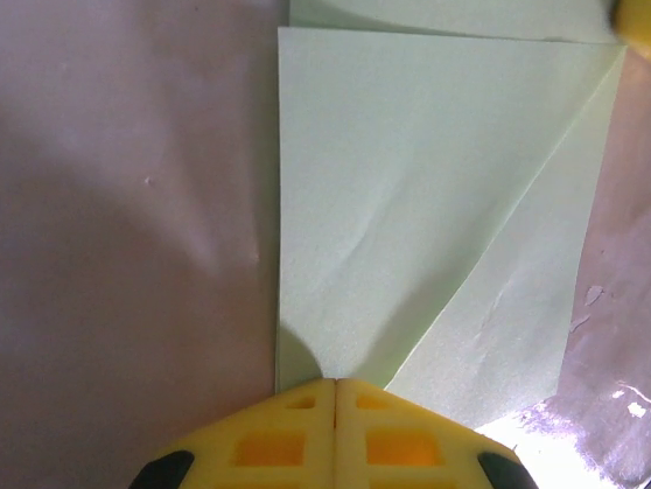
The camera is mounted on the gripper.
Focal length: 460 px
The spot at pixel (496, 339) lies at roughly 121 millimetres from the camera.
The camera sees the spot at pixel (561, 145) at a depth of 112 millimetres.
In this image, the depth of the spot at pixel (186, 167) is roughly 66 millimetres.
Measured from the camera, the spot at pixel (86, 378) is 68 millimetres away.
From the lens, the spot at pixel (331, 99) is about 75 millimetres away.
